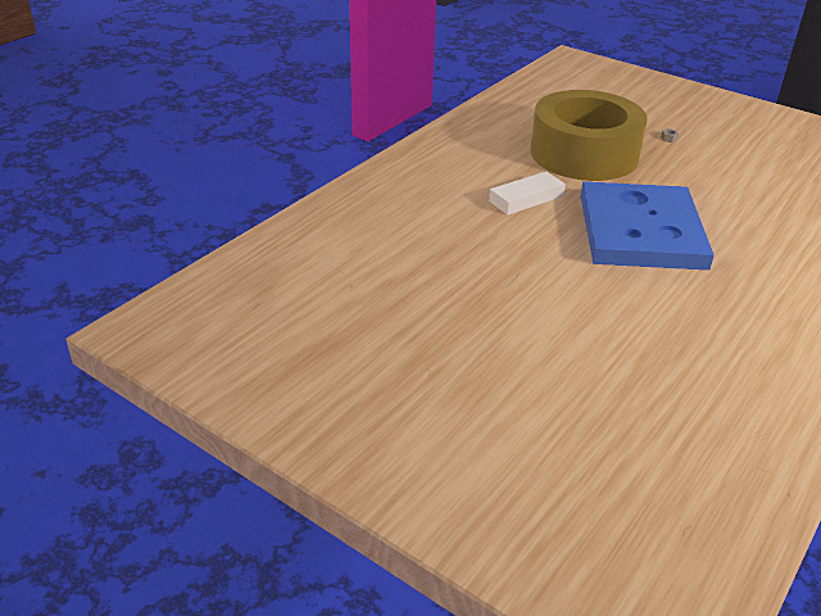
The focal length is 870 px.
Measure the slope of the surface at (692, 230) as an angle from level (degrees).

Approximately 0°

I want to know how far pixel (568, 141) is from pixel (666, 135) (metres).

Approximately 0.153 meters

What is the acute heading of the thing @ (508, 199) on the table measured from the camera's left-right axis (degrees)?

Approximately 32°

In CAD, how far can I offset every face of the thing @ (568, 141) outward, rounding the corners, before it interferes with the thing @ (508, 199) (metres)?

Approximately 0.024 meters

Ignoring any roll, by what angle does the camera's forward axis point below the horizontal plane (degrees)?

Approximately 38°

